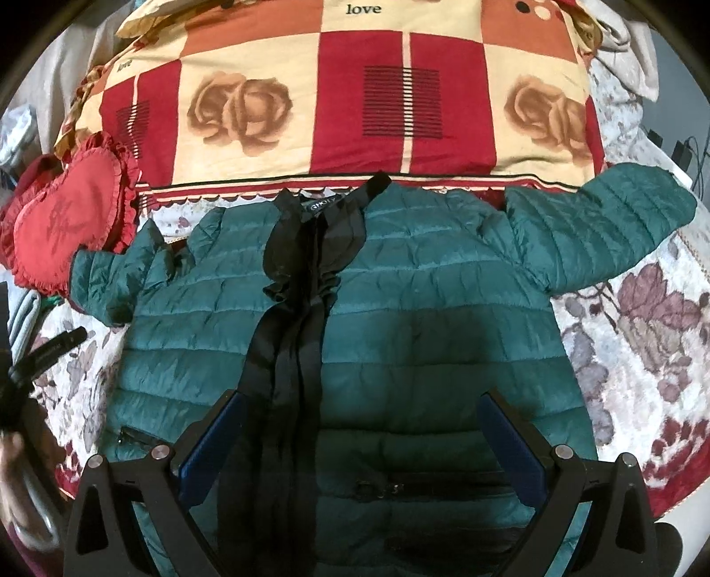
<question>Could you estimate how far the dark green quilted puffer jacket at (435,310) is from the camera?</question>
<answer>217 mm</answer>
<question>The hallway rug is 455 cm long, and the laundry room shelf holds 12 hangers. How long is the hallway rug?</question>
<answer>The hallway rug is 455 cm long.</answer>
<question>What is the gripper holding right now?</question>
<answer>The gripper isn't holding anything; its jaws are open.</answer>
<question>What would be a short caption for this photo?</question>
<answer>Green puffer jacket laid out flat</answer>
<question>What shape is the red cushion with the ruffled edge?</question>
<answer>The red cushion is shaped like a heart.</answer>
